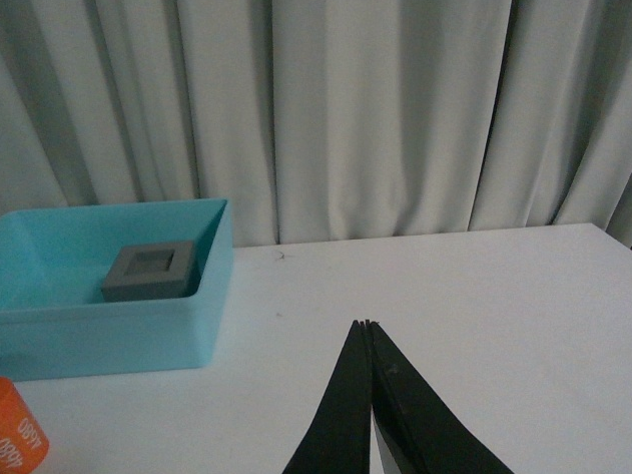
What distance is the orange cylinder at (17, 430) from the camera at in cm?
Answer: 32.3
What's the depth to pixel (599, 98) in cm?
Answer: 57.5
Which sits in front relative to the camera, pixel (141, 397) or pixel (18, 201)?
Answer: pixel (141, 397)
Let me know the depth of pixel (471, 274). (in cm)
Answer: 57.5
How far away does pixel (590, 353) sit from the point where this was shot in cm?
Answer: 44.4
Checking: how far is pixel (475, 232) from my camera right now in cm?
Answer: 67.6
